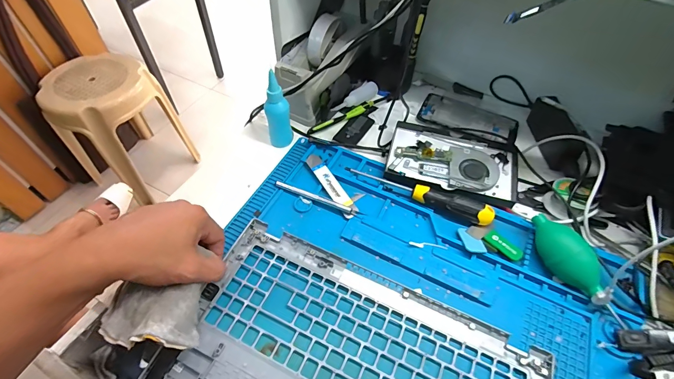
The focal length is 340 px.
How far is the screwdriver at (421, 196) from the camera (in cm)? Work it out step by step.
Opposite edges: (346, 167), (494, 219)
Physical size across the line of sight ≈ 21.3 cm
Apparent size = √((494 − 346)² + (219 − 167)²) = 157 px
Depth = focal length × physical size ÷ apparent size = 340 × 21.3 ÷ 157 = 46.1 cm
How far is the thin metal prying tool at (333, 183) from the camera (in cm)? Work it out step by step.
Opposite edges: (309, 155), (354, 215)
Physical size across the line of sight ≈ 10.6 cm
Apparent size = √((354 − 309)² + (215 − 155)²) = 75 px
Depth = focal length × physical size ÷ apparent size = 340 × 10.6 ÷ 75 = 48.1 cm
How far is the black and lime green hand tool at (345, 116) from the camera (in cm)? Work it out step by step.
Opposite edges: (307, 134), (388, 96)
Physical size across the line of sight ≈ 14.6 cm
Apparent size = √((388 − 307)² + (134 − 96)²) = 89 px
Depth = focal length × physical size ÷ apparent size = 340 × 14.6 ÷ 89 = 55.8 cm
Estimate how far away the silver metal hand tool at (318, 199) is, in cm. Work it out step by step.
Opposite edges: (276, 186), (359, 212)
Physical size across the line of sight ≈ 11.8 cm
Apparent size = √((359 − 276)² + (212 − 186)²) = 87 px
Depth = focal length × physical size ÷ apparent size = 340 × 11.8 ÷ 87 = 46.1 cm
